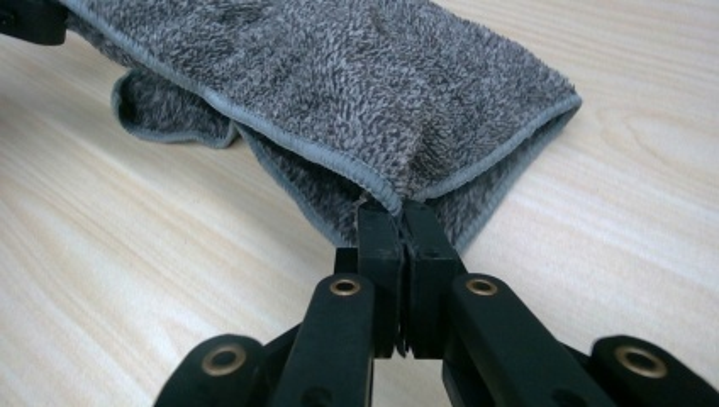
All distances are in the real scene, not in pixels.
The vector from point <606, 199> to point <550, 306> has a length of 57 mm.
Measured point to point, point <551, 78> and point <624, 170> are 54 mm apart.
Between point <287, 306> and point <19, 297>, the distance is 125 mm.
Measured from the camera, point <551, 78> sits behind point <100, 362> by 28 mm.
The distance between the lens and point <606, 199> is 162 mm.
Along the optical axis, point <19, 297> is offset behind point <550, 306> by 23 mm.
